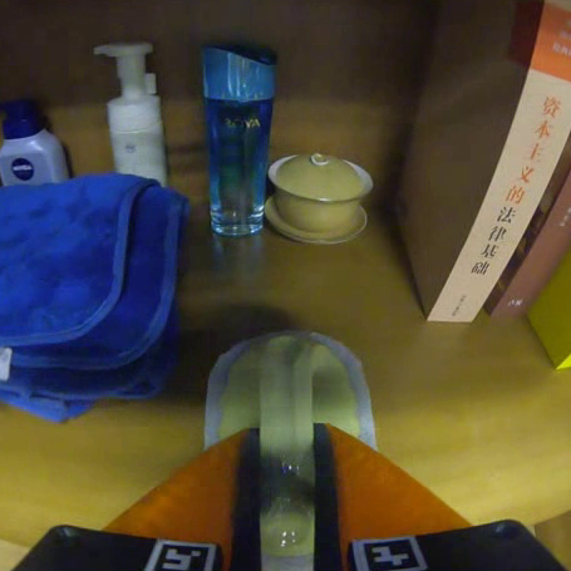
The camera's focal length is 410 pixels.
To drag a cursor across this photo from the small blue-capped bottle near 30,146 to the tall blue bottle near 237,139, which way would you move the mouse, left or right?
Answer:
Right
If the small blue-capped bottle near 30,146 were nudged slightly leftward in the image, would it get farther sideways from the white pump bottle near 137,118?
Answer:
Yes
